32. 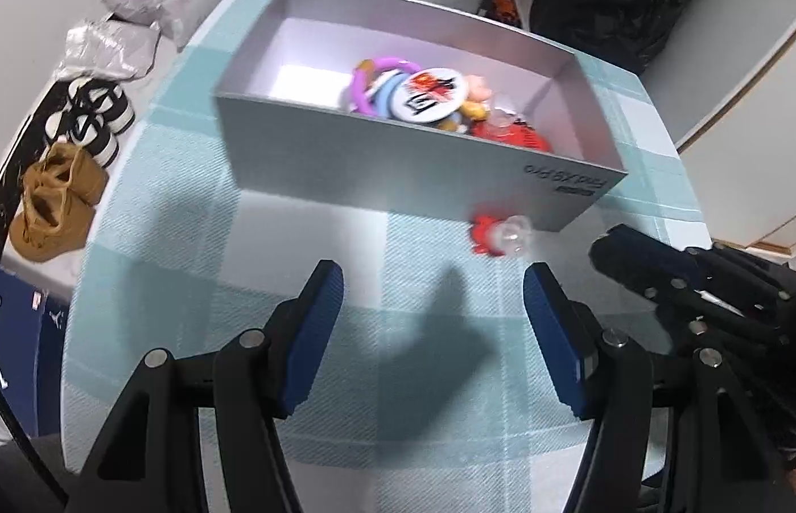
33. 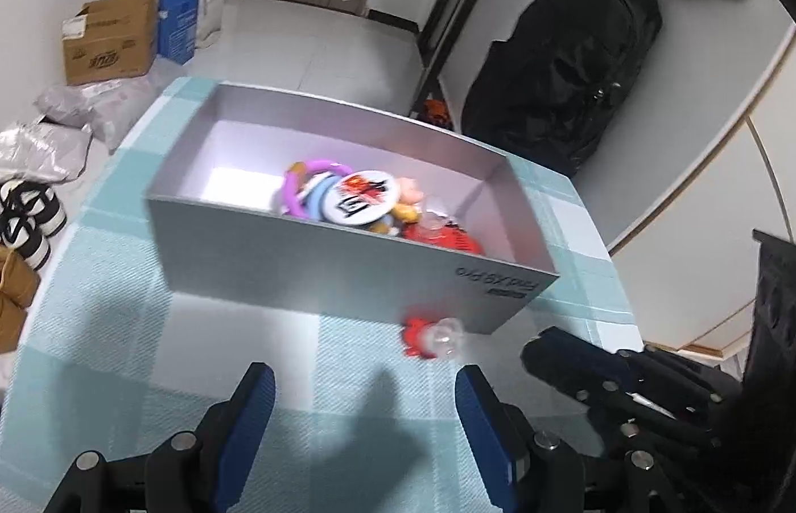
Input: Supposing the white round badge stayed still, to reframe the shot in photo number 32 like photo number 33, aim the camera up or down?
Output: up
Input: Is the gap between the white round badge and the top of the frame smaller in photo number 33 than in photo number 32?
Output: no
